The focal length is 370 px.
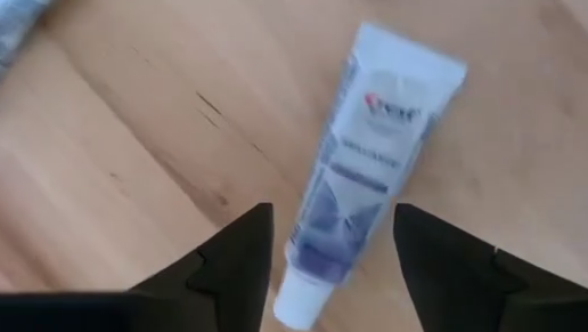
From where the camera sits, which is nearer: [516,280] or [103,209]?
[516,280]

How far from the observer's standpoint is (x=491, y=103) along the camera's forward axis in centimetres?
12.3

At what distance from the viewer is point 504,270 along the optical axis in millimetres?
64

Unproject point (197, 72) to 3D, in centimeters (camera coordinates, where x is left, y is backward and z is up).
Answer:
(3.6, -13.9, 3.5)

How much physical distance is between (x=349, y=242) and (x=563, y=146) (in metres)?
0.079

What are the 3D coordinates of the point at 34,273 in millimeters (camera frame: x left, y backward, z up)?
(116, -167, -48)

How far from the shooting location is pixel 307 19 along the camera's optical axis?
0.129m

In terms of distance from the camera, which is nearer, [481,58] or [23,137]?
[481,58]

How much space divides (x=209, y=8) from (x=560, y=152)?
133mm

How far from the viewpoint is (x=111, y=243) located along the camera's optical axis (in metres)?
0.158

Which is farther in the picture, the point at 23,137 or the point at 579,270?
the point at 23,137

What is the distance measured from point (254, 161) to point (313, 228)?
36mm

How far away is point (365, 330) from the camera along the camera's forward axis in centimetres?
14.4

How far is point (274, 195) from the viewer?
0.142 metres

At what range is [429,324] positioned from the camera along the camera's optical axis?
85mm

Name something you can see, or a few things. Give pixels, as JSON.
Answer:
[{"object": "white tube", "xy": [373, 167]}]

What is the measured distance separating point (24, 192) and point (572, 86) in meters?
0.217

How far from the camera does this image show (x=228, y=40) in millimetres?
135
